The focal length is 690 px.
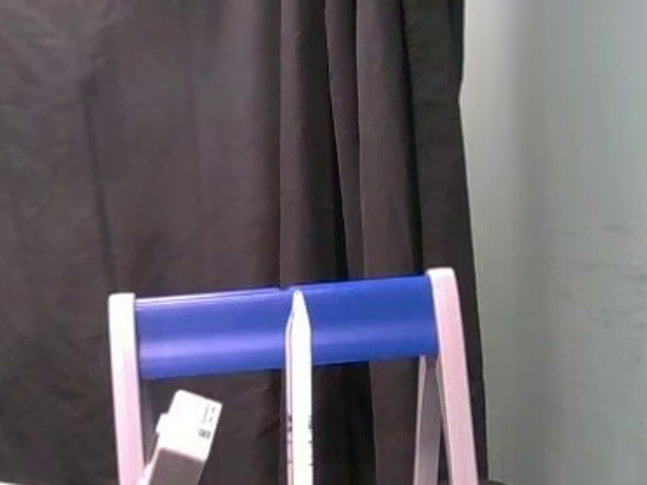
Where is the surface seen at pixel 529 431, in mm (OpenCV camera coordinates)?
(380, 353, 1277)

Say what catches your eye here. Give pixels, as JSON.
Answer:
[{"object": "thermometer", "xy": [298, 445]}]

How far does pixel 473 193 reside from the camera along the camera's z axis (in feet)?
4.638

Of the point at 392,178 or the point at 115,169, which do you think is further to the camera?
the point at 115,169

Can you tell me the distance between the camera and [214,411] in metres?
0.318

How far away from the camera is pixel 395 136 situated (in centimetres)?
93.2

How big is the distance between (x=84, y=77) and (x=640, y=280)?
972 millimetres

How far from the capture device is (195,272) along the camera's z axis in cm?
124.2

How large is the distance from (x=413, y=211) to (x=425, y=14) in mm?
255

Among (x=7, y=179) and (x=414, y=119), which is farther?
(x=7, y=179)

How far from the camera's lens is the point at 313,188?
1108 millimetres

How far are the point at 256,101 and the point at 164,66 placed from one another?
18.9cm

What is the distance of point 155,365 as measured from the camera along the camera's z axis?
0.557 metres

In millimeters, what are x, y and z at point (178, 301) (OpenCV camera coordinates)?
(-124, 50, 573)

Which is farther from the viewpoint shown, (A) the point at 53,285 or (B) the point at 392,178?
(A) the point at 53,285

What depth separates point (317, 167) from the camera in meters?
1.110

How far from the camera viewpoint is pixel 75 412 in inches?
50.11

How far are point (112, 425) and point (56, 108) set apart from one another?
0.606 meters
